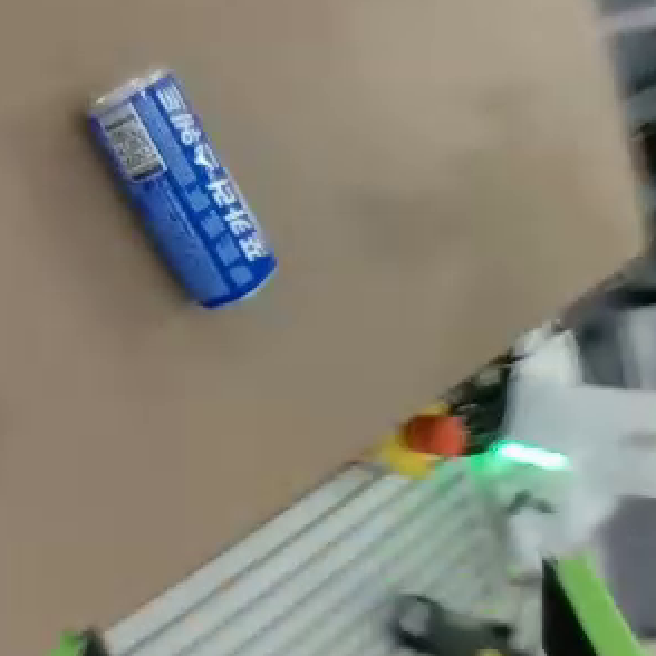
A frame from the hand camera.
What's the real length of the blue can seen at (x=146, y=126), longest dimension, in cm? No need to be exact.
14 centimeters
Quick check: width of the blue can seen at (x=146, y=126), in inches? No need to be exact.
2 inches
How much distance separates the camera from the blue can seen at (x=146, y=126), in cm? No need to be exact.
43 centimeters
